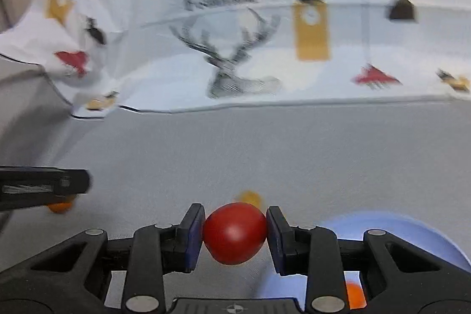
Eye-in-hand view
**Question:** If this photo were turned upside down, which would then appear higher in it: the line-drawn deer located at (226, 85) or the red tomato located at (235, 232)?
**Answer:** the red tomato

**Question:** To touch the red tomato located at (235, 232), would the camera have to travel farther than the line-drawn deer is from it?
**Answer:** no

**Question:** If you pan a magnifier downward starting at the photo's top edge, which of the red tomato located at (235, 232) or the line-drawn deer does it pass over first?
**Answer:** the line-drawn deer

